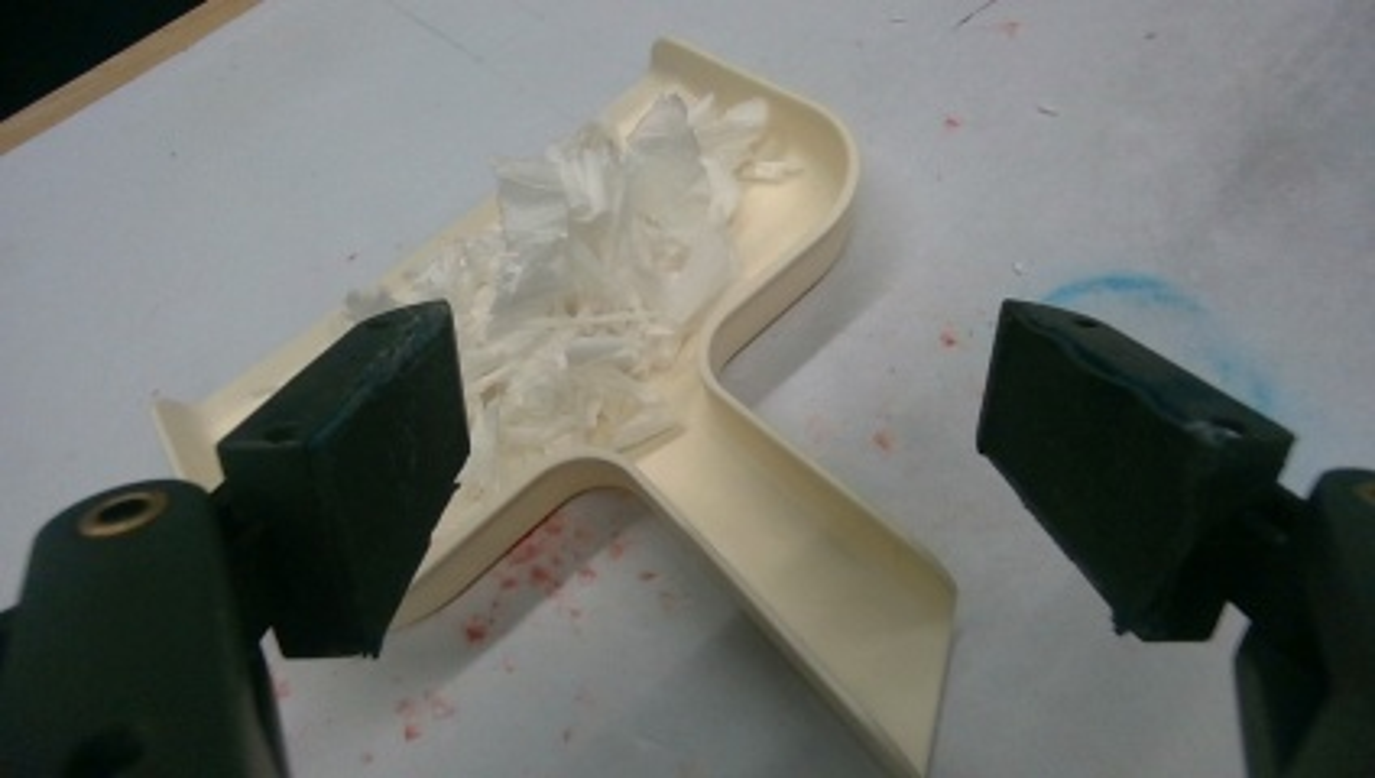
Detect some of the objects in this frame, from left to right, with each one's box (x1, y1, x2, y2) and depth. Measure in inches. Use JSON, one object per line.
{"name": "cream plastic dustpan", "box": [156, 42, 953, 775], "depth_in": 5.1}
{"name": "white crumpled paper", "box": [347, 94, 795, 499], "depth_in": 6.2}

